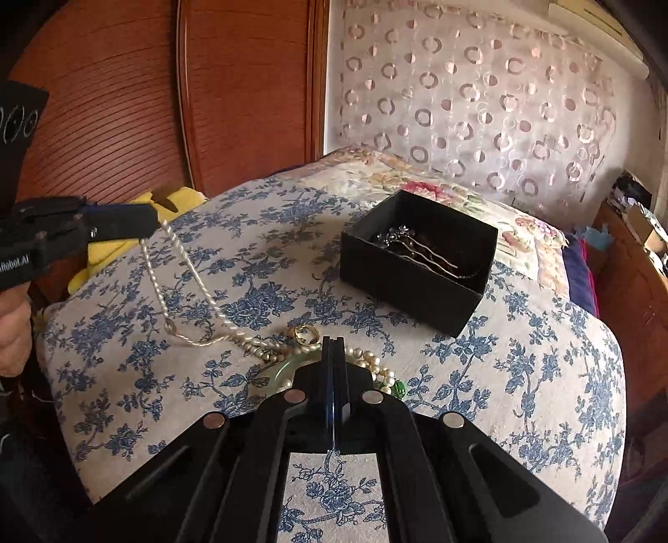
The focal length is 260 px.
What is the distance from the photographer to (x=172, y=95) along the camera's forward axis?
55.6cm

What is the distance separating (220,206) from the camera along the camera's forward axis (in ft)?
1.214

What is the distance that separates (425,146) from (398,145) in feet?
0.744

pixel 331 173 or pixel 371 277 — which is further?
pixel 331 173

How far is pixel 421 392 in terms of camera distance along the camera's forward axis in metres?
0.172

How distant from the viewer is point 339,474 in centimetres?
13.0

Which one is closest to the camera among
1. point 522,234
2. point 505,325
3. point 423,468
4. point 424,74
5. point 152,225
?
point 423,468

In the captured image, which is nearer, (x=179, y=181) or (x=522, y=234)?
(x=179, y=181)

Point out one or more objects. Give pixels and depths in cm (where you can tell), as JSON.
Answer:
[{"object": "open black box", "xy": [418, 254], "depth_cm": 25.2}, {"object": "green glass dish", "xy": [288, 367]}, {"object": "gold ring", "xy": [305, 334]}, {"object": "necklace", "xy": [196, 277]}, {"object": "blue-flowered cloth", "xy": [522, 367], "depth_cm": 17.9}, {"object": "wooden wardrobe", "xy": [234, 83], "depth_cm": 70.8}]

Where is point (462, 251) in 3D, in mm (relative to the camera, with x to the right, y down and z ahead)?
(151, -36, 271)

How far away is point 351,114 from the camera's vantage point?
1885 mm

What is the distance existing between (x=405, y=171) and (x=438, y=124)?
809 mm

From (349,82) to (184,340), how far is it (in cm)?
230.8

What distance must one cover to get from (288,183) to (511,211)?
114.8 centimetres

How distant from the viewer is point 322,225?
1.074 feet

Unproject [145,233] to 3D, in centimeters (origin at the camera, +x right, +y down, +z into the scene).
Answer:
(-10.3, -2.6, 11.2)

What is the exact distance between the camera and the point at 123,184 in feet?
1.890

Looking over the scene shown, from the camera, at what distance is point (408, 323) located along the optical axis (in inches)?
8.59
